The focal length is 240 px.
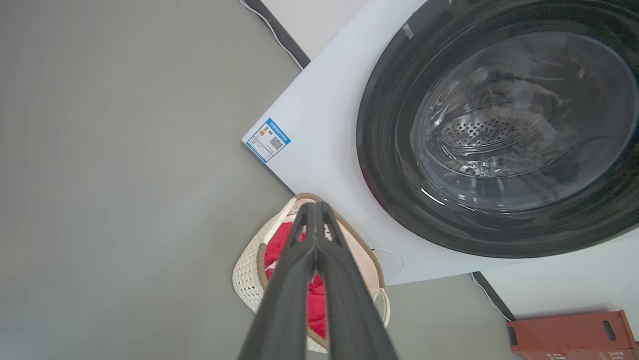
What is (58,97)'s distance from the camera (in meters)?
0.309

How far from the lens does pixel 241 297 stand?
1.312 feet

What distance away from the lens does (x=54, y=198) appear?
0.283 meters

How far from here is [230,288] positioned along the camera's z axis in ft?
1.354

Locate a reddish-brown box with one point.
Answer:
[574, 332]
